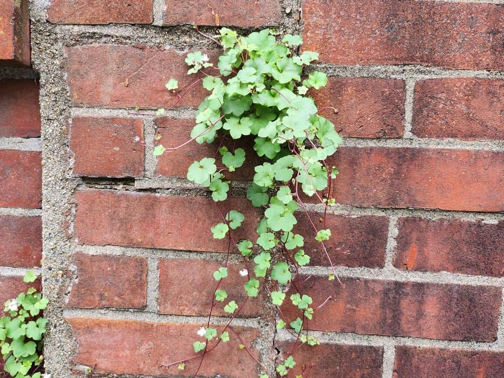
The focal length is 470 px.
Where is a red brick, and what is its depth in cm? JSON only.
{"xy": [402, 308], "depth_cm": 48.3}
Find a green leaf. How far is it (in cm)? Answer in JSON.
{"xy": [279, 218], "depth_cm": 43.6}
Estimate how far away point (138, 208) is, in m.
0.477
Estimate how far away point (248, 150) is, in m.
0.471
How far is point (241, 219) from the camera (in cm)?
46.5
